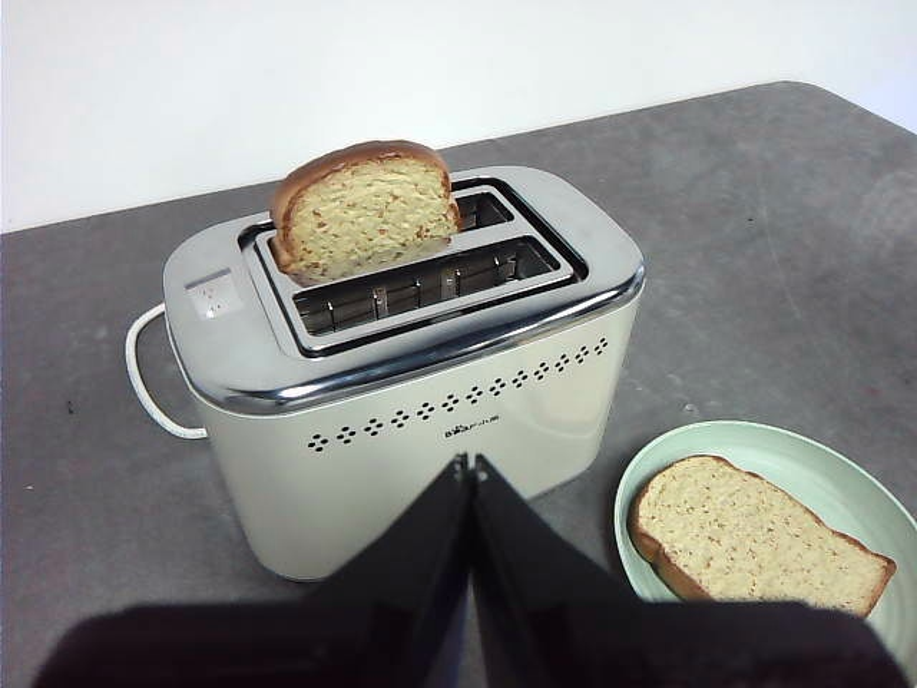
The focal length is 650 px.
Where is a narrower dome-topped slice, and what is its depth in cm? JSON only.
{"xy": [366, 214], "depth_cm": 35.5}
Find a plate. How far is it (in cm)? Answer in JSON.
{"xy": [810, 452], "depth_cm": 46.3}
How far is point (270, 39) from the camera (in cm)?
66.0
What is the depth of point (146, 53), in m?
0.61
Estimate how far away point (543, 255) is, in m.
0.36
